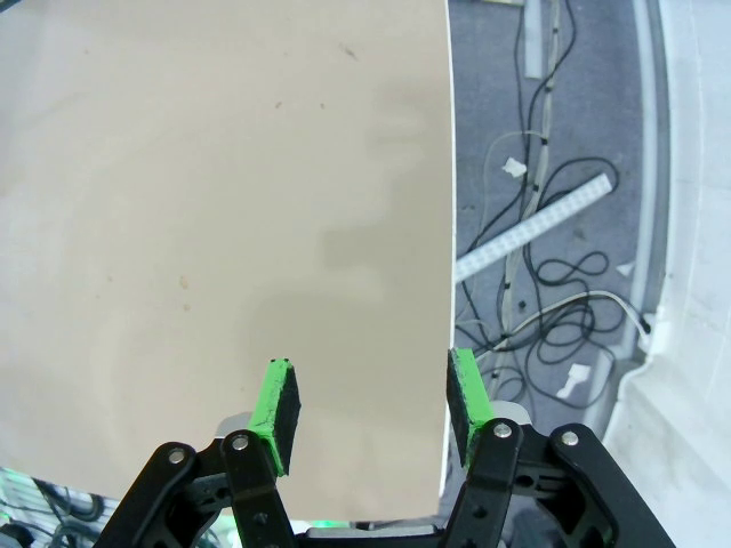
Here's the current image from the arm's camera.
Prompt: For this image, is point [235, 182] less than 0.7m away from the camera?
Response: yes

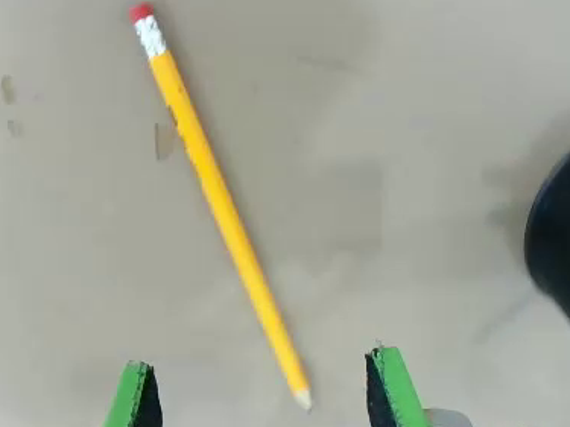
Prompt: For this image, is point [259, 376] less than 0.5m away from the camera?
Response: yes

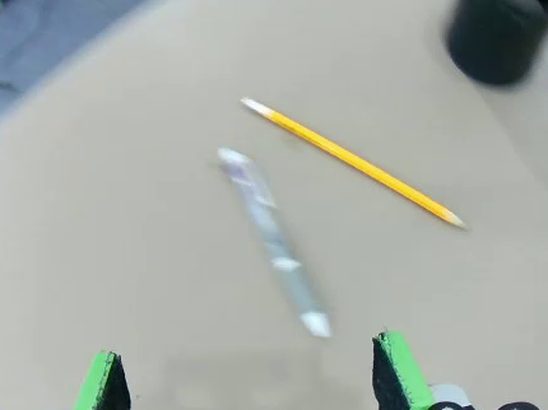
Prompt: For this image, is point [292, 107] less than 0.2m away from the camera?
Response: no

